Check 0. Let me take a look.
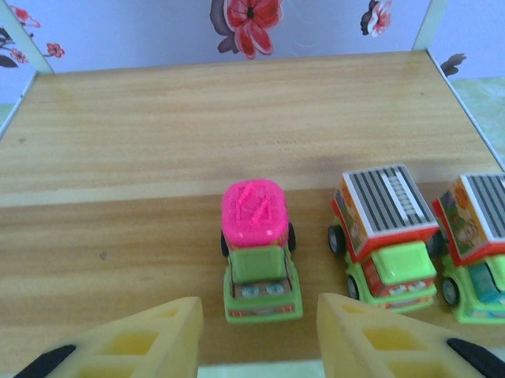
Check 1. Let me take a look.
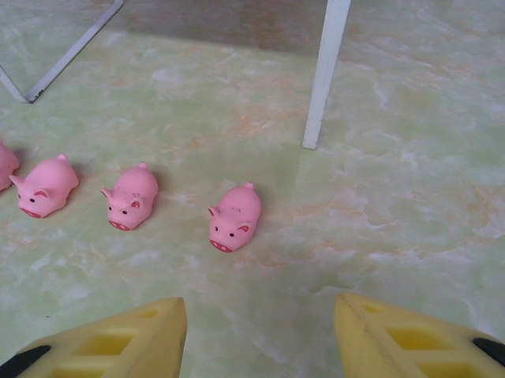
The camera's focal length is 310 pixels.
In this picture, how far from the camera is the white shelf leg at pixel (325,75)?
20.2 cm, roughly.

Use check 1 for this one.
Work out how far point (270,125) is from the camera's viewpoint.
Estimated at 28.8 cm.

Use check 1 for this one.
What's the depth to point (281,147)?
That's 27.3 cm.

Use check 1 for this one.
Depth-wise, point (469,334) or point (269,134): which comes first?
That's point (469,334).

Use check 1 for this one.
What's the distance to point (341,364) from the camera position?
18.2 cm from the camera.

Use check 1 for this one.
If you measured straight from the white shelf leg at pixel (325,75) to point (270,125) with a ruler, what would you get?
9.3 cm or so.

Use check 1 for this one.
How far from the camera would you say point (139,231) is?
About 22.9 cm.

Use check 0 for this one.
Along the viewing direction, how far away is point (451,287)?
Approximately 12.0 cm.

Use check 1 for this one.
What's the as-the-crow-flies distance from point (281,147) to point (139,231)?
~13.7 cm

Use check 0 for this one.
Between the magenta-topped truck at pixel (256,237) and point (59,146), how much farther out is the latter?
It's 7.5 cm farther away.

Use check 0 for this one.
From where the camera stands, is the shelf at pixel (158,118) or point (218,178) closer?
Point (218,178) is closer to the camera.

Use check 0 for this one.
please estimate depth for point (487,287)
Around 10.6 cm.

